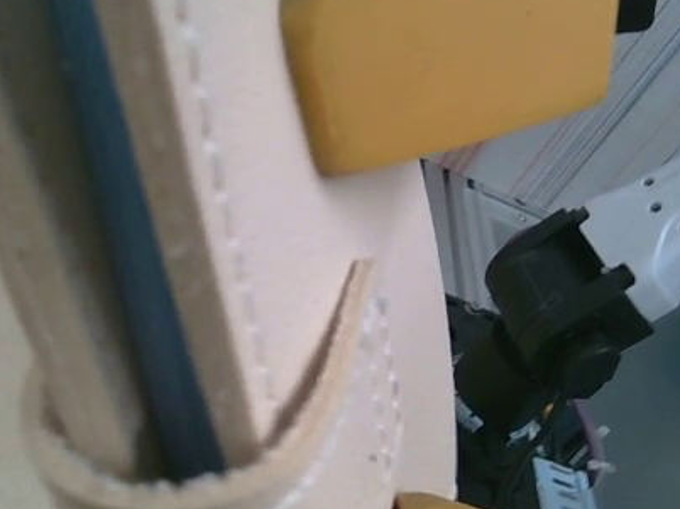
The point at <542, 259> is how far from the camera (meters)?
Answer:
around 0.385 meters
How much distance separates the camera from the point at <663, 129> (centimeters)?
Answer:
around 66.2 centimeters
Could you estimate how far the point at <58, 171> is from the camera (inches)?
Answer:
around 1.4 inches
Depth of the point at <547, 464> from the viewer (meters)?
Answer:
around 0.462 meters
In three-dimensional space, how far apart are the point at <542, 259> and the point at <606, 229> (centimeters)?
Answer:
around 3.8 centimeters
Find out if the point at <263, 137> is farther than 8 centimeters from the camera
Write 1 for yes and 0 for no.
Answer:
0
